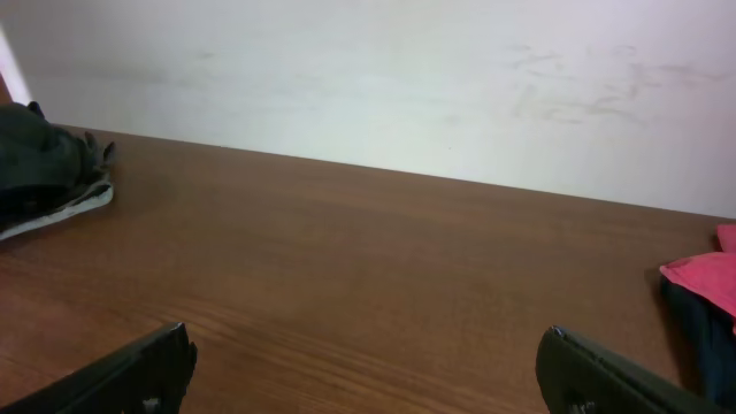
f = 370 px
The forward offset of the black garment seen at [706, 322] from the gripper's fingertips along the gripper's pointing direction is 7.0 in.
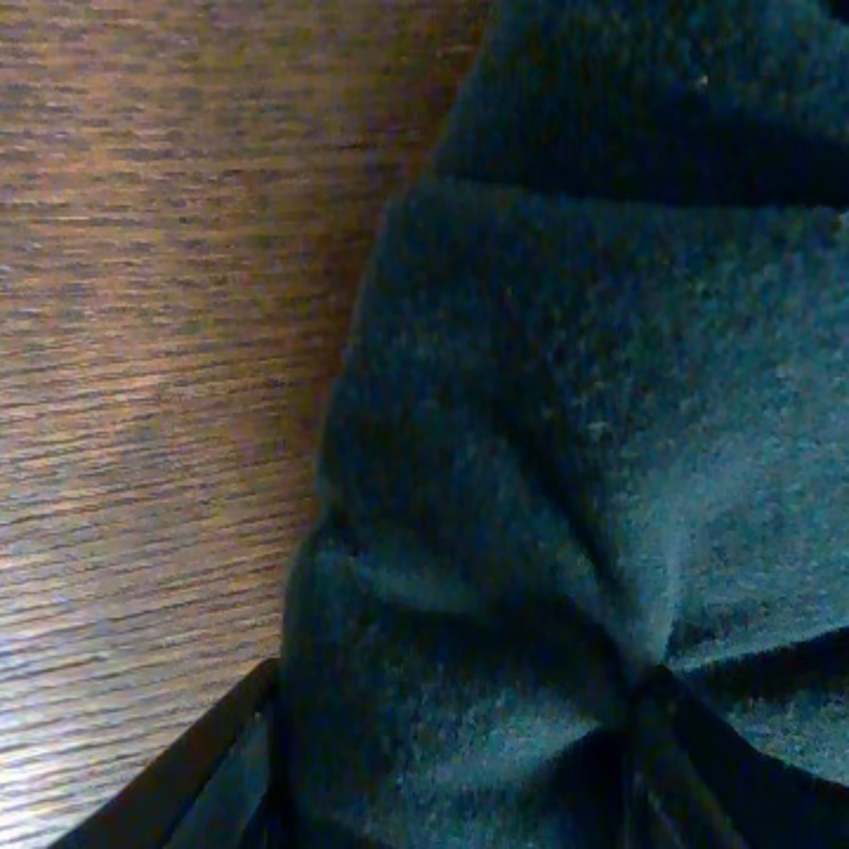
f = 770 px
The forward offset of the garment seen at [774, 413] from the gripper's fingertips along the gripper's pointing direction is 0.7 in.
